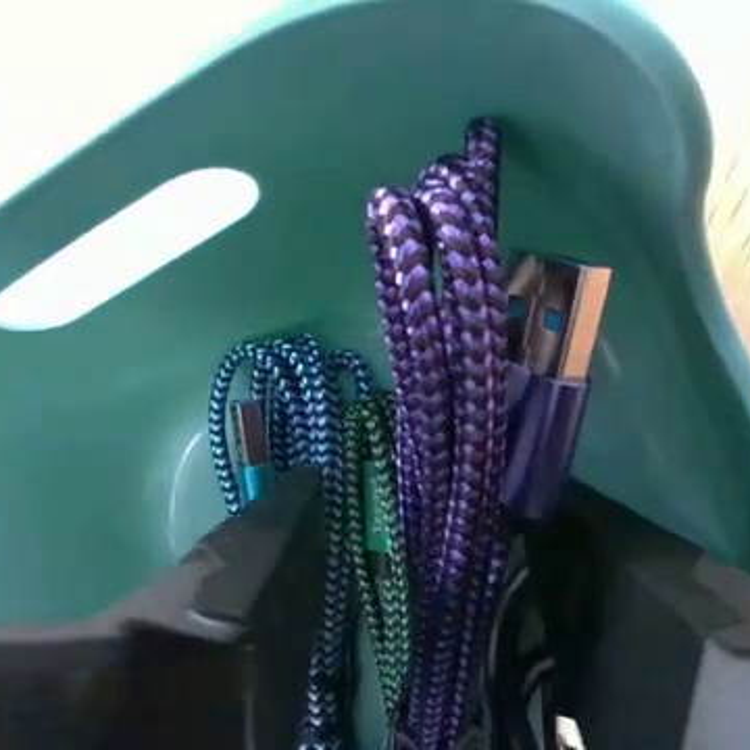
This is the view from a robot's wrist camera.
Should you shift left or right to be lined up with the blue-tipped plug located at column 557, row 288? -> right
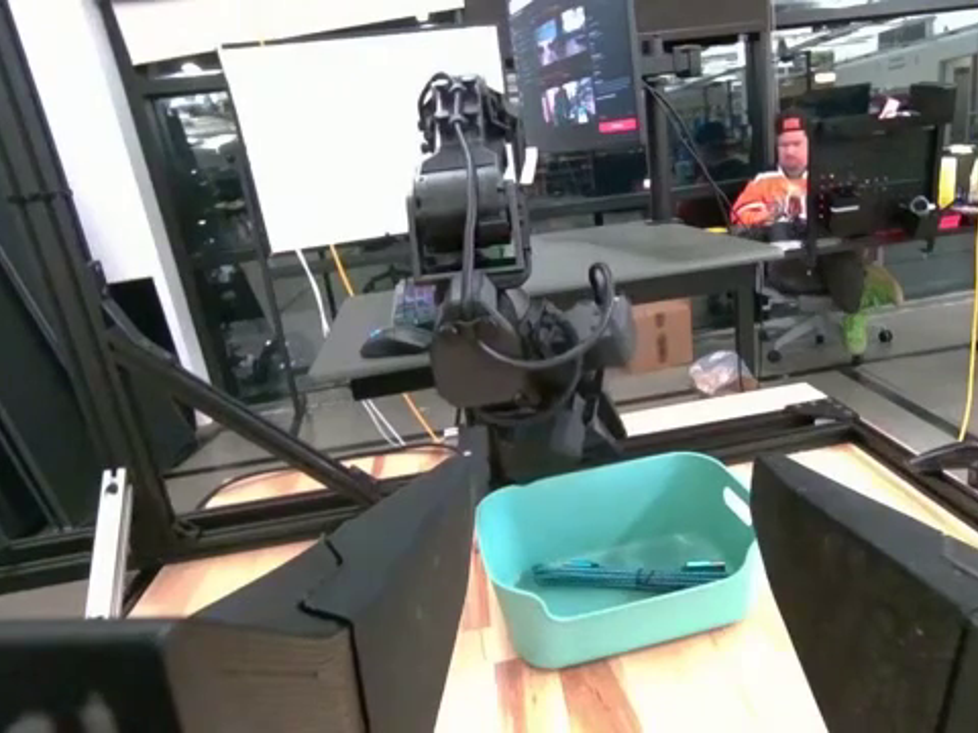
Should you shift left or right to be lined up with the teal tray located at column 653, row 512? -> right
